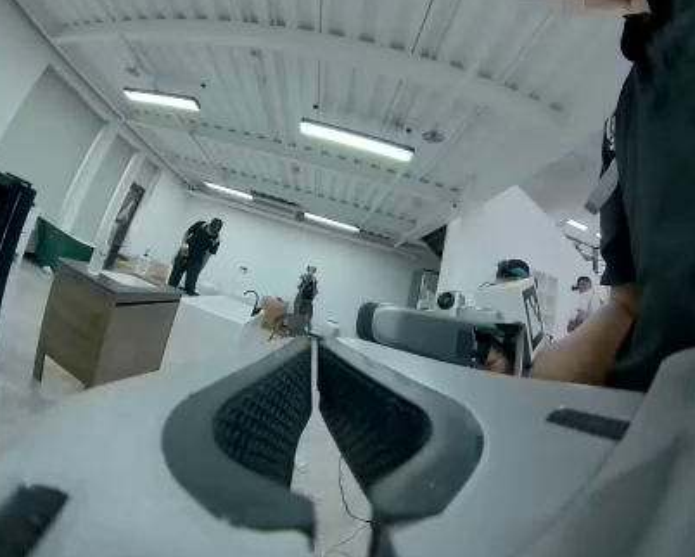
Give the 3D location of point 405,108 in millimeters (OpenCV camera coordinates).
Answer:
(587, -1537, 2077)

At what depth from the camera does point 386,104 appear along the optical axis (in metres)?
2.090

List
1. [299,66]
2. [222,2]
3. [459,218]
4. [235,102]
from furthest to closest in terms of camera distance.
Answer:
[459,218] → [235,102] → [299,66] → [222,2]

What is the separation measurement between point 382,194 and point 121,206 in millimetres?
4940

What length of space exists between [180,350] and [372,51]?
3160 mm

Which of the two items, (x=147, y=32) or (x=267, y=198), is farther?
(x=267, y=198)

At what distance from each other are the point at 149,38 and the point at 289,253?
4008 mm

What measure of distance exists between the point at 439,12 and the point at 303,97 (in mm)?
1557

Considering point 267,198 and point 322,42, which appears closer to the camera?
point 322,42

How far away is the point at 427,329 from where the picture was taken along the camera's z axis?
17.4cm

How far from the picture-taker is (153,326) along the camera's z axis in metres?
1.421

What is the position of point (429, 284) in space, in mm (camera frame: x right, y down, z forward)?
(1453, 135, 4697)

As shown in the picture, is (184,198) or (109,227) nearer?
(109,227)

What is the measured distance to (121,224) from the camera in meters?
4.026

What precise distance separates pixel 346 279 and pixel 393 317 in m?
4.932

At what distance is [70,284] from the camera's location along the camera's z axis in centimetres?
92.2

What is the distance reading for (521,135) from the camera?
205.5 centimetres

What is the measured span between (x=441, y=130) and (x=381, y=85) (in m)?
0.808

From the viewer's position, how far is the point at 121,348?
113.8 cm

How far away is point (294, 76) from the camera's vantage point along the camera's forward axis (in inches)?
74.98

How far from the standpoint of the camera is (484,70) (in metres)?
1.467

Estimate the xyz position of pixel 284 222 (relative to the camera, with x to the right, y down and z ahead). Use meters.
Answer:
(-1.209, -1.058, 4.839)

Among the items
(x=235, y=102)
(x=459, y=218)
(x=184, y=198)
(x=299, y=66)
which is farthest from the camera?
(x=184, y=198)
